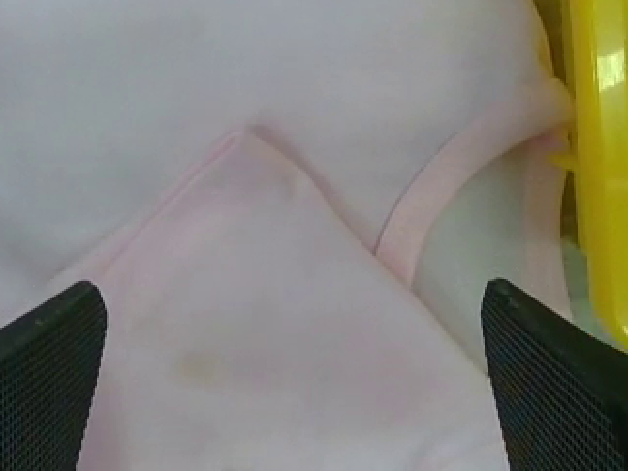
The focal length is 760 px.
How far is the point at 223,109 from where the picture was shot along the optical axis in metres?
0.238

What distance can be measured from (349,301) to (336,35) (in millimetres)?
86

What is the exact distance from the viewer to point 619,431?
0.082 meters

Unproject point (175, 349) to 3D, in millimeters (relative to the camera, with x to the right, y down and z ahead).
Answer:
(-46, 38, 254)

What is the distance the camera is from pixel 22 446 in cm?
11.0

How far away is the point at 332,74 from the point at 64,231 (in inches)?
3.91

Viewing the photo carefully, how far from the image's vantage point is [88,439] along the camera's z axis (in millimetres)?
259

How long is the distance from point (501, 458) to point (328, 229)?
0.327 feet

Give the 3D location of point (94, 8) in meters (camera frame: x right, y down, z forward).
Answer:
(-0.068, -0.070, 0.232)

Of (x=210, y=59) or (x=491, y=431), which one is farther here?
(x=491, y=431)

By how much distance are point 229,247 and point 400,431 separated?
0.280 ft

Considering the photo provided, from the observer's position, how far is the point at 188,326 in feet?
0.827

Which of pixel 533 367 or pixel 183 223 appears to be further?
pixel 183 223

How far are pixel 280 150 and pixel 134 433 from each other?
10.7 centimetres

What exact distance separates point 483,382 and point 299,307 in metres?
0.067

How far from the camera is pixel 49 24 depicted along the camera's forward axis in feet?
0.762

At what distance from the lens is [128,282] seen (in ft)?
0.816

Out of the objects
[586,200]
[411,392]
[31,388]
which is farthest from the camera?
[411,392]

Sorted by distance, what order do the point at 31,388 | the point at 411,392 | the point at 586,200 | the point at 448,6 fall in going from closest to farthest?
the point at 31,388
the point at 586,200
the point at 448,6
the point at 411,392

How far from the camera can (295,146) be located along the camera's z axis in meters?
0.241

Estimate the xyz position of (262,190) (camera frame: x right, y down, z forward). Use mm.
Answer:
(-16, -14, 244)

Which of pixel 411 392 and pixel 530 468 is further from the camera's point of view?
pixel 411 392

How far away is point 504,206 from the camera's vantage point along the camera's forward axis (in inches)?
9.69
